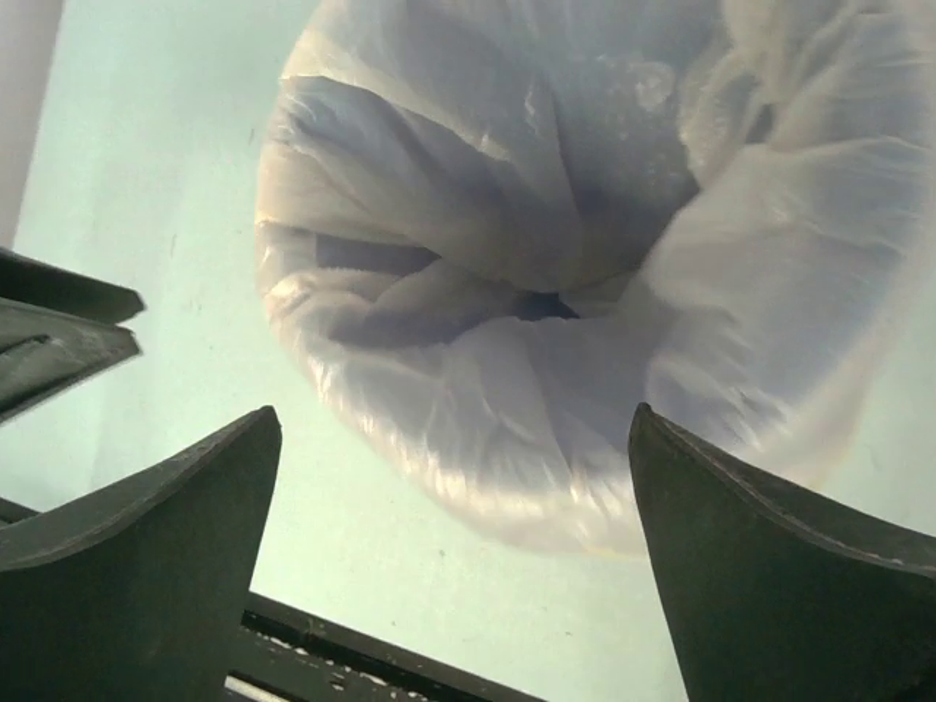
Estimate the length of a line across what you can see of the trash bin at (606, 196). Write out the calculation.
Actual size ≈ 24.4 cm
Opposite edges: (258, 277), (923, 277)
Size in the image = 923 - 258 = 665 px
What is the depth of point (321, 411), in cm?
57.7
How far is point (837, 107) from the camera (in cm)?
20.9
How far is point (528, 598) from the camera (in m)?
0.497
